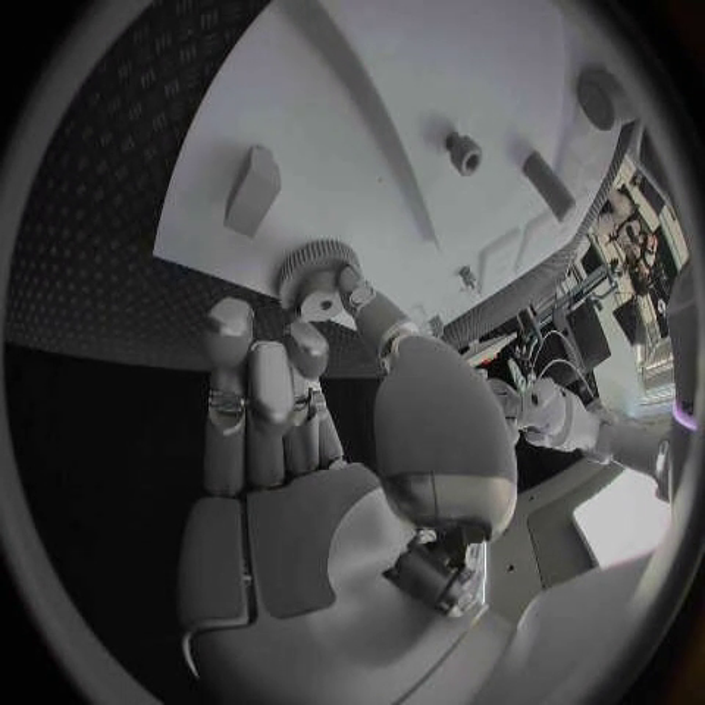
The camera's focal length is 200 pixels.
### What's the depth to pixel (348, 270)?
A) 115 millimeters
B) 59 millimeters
A)

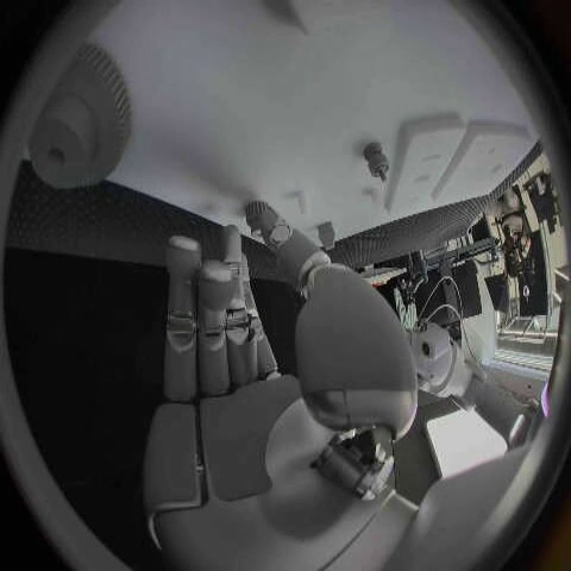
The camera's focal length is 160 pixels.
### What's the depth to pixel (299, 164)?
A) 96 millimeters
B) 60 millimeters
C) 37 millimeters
A)

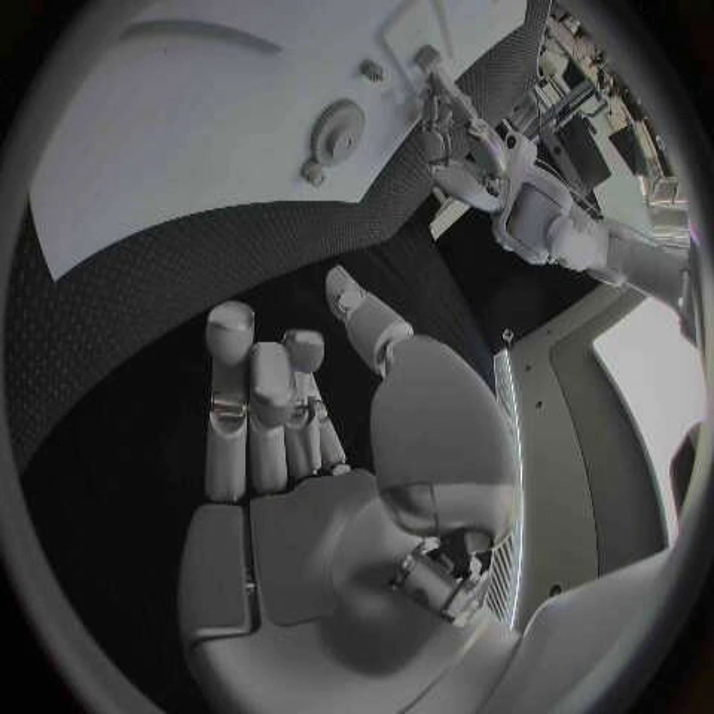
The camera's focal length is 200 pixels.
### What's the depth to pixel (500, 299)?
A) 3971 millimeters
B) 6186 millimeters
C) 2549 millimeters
C)

